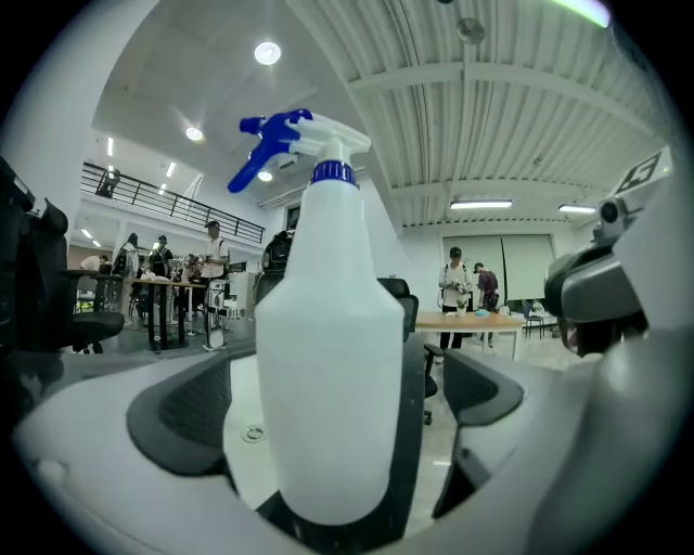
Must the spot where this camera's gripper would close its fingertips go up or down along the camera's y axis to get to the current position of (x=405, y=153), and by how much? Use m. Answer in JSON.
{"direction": "up", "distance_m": 1.547}

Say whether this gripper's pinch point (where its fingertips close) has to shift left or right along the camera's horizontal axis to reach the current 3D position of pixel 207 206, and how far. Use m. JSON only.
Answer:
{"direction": "left", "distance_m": 4.077}

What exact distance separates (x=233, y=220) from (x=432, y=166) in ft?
18.193

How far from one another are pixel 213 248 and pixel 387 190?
2.517 meters

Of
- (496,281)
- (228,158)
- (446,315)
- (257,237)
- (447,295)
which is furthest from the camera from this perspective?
(257,237)

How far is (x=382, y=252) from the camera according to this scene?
4.052 metres

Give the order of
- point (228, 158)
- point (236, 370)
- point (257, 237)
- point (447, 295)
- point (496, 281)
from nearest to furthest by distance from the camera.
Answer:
point (236, 370)
point (447, 295)
point (496, 281)
point (228, 158)
point (257, 237)

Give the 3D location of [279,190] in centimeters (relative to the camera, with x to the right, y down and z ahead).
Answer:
(-236.2, -300.4, 506.3)

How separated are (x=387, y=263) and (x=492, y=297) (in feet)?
7.830

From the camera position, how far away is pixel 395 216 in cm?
293.3

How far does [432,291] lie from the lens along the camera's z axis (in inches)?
140.75

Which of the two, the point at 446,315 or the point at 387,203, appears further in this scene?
the point at 387,203

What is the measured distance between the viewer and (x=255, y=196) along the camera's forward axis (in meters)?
5.214

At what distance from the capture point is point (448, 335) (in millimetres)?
1847

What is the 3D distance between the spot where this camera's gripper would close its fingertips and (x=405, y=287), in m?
1.213

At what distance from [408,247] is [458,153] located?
2.501 metres

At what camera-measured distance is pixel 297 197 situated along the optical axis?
197.91 inches

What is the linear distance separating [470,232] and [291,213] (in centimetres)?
554.5

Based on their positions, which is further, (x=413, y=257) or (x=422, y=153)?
(x=413, y=257)

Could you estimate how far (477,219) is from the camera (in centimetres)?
313.5

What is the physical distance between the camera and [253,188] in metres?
4.879

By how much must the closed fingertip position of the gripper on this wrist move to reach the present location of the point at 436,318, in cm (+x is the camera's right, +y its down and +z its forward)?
(86.6, 35.6, 135.4)

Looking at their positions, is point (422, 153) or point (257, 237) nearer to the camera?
point (422, 153)

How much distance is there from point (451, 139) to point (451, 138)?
0.020 m

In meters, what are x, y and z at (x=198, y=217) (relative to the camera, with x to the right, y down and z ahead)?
(-4.137, -1.656, 3.493)

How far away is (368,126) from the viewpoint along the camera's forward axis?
1203 millimetres

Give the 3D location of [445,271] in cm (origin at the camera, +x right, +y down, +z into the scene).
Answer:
(132.9, -6.8, 203.2)
